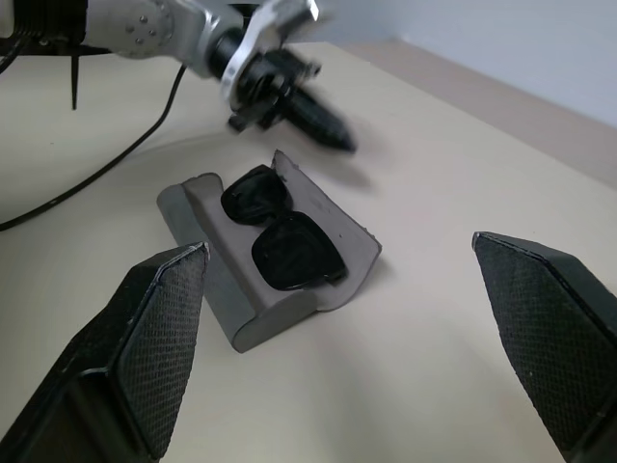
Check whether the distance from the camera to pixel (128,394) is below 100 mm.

yes

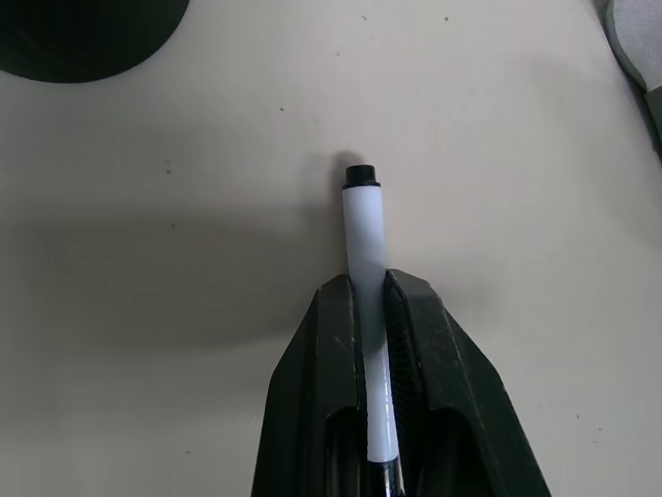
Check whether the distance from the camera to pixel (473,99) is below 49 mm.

no

